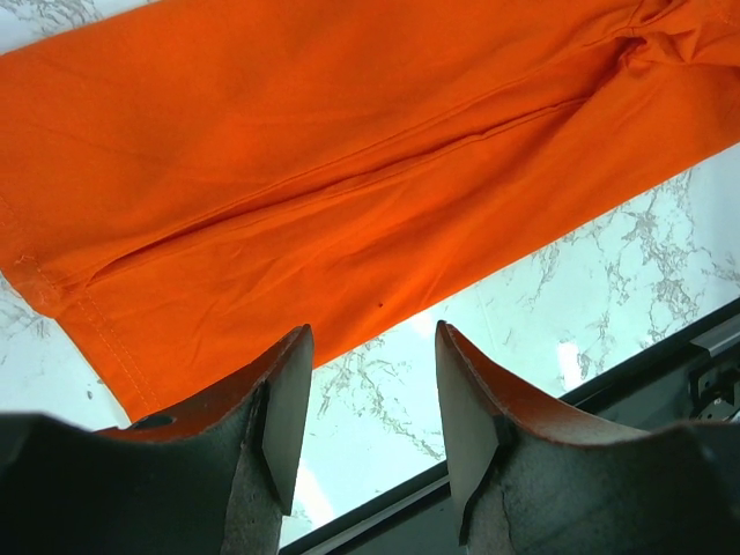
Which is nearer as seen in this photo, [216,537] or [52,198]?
[216,537]

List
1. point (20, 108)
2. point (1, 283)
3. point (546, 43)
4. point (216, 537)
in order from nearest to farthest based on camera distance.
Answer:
point (216, 537) → point (20, 108) → point (1, 283) → point (546, 43)

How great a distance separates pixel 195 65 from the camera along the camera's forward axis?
0.232m

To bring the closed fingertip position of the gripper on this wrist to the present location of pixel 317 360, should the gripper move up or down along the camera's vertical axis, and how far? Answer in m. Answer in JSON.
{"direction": "down", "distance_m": 0.035}

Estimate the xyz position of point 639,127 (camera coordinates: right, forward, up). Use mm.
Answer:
(186, 318, 107)

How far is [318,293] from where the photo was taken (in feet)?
0.940

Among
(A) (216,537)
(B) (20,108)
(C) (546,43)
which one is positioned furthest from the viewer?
(C) (546,43)

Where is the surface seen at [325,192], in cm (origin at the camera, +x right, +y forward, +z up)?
(-3.0, 26.7, 5.1)

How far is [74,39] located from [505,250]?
0.892ft

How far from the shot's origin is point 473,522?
0.301ft

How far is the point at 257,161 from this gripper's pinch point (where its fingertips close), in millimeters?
149

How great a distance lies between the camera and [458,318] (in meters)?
0.329

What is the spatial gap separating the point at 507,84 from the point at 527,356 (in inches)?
7.96

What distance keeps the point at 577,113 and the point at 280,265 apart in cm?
21.1

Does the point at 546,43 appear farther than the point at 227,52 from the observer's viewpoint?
Yes

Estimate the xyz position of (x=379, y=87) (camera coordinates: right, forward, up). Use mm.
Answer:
(2, 261, 111)

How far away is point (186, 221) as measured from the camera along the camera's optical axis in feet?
0.818

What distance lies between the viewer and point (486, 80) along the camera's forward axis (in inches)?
10.83

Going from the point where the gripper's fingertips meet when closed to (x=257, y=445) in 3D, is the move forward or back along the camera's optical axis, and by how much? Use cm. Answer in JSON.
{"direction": "back", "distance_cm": 6.8}

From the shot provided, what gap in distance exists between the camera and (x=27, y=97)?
0.703 feet

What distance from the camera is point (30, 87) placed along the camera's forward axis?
213mm

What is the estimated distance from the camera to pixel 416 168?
0.278m

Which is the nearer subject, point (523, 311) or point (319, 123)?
point (319, 123)

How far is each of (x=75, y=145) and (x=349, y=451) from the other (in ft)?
0.850

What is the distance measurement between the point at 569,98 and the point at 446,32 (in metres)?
0.098

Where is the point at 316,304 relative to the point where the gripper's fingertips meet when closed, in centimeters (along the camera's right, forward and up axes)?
(-3.7, 13.9, 0.2)
